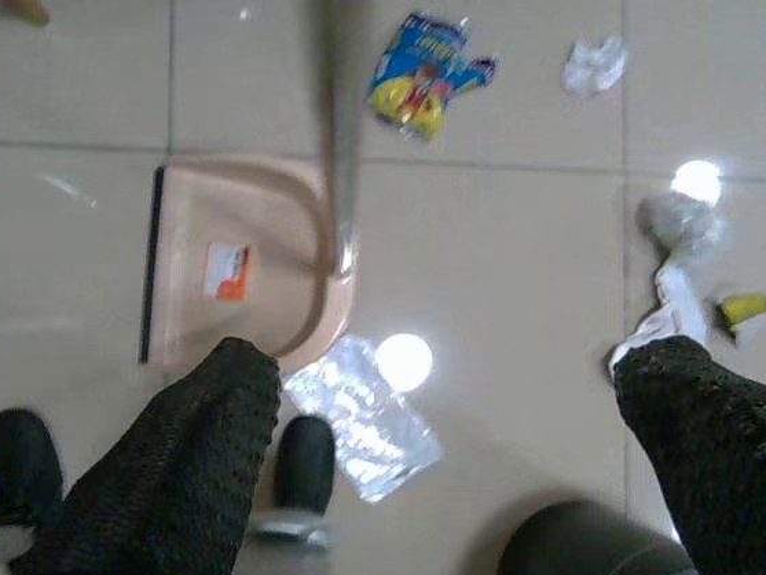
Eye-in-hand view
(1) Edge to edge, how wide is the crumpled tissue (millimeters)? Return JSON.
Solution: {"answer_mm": 60}
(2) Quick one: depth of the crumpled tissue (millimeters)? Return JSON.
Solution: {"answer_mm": 679}
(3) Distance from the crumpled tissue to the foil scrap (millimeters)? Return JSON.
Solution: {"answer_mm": 507}
